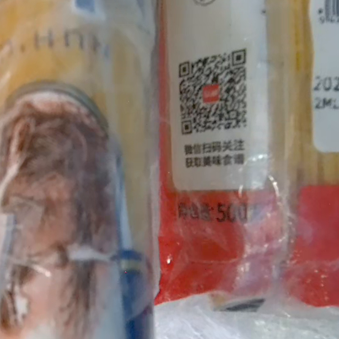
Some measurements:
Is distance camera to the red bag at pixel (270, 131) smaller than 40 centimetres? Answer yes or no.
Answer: Yes
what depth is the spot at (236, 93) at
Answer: 15.0 centimetres
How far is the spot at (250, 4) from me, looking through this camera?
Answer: 15.1 centimetres
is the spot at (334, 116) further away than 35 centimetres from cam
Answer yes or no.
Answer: No
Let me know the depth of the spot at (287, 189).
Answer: 15.0 centimetres
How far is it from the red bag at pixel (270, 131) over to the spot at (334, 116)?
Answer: 2.1 centimetres
